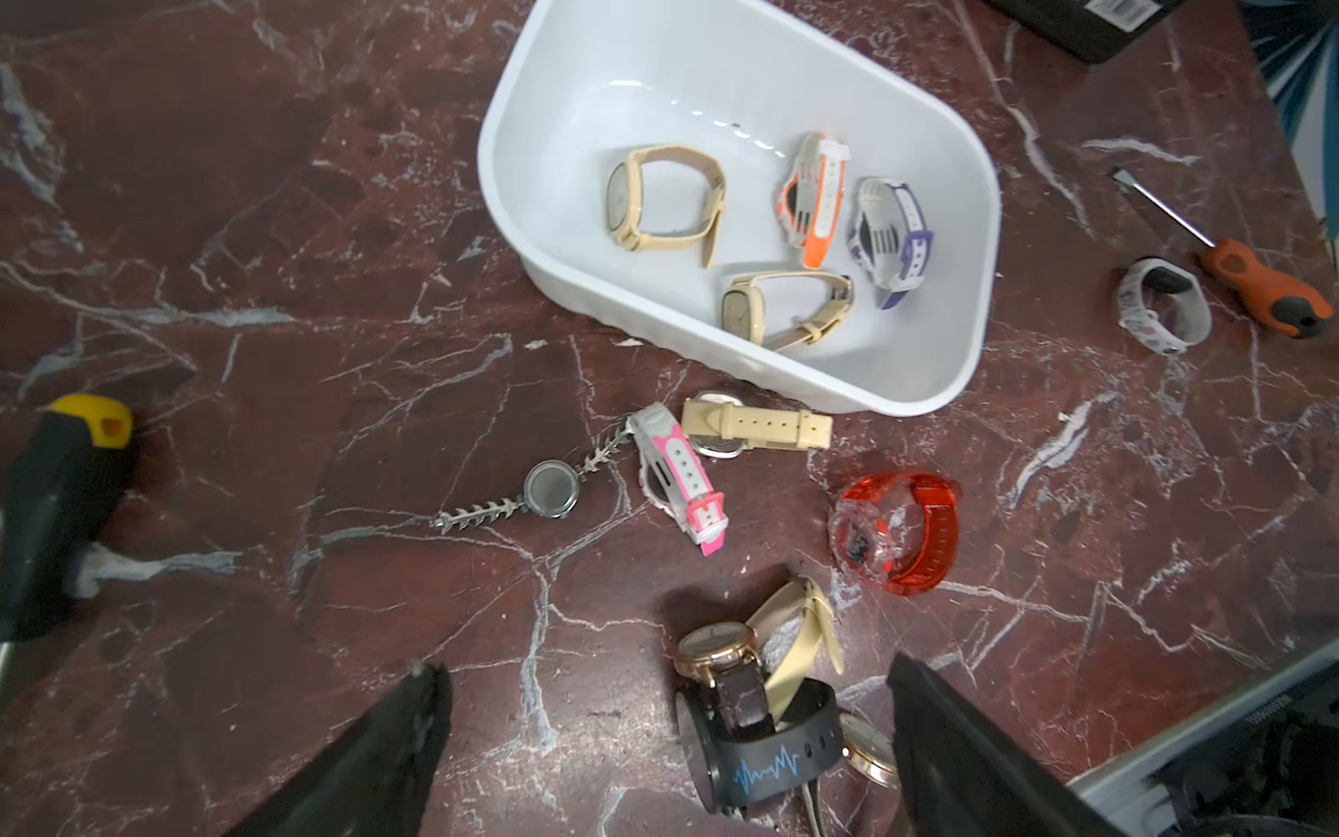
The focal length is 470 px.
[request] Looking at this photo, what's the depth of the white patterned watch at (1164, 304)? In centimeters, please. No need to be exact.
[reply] about 36 cm
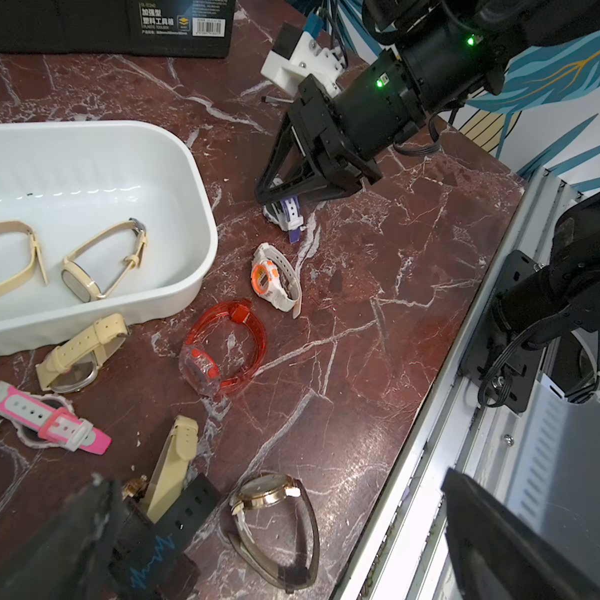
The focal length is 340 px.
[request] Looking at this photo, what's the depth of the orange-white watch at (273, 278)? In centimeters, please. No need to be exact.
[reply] about 30 cm
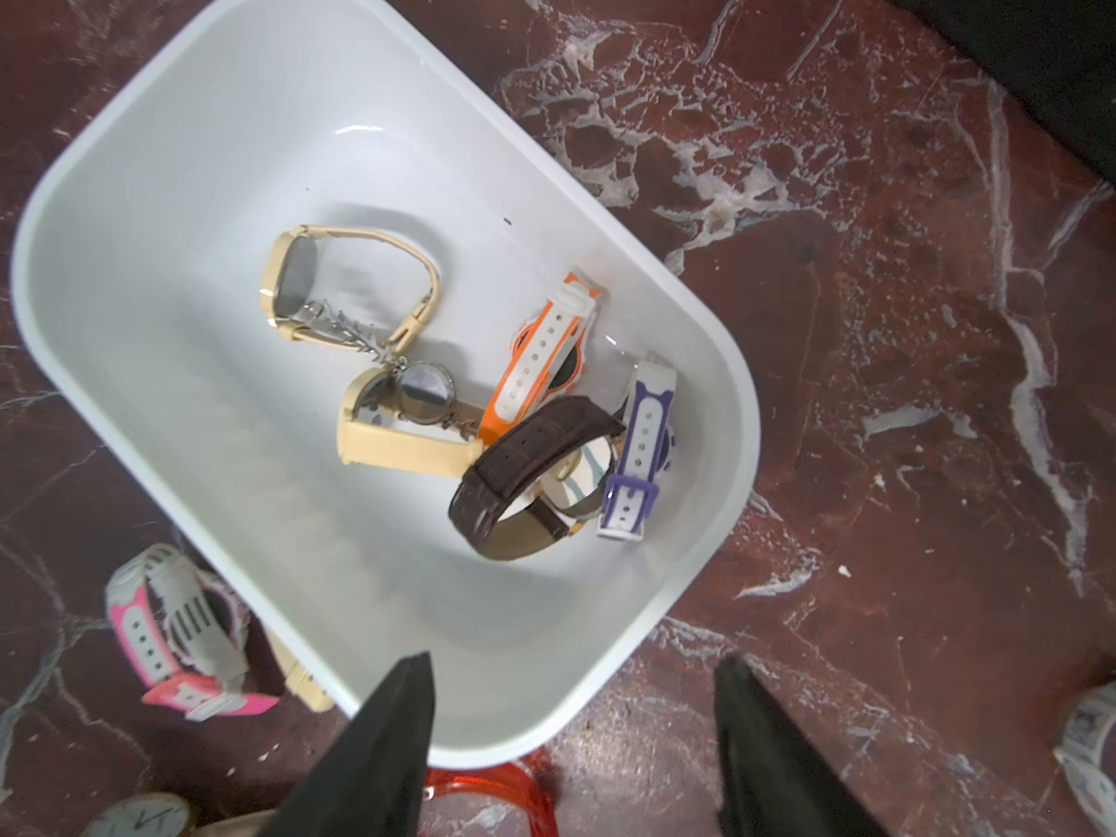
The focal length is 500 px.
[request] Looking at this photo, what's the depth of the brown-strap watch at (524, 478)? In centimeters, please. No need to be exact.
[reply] about 17 cm
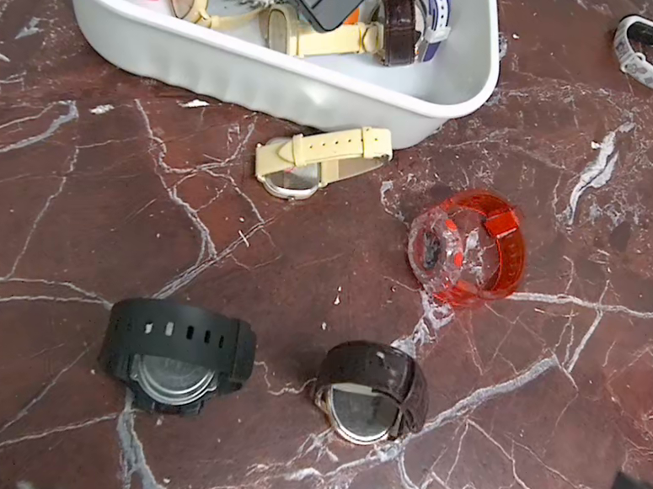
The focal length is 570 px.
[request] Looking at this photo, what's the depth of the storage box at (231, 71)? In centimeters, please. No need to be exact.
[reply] about 29 cm
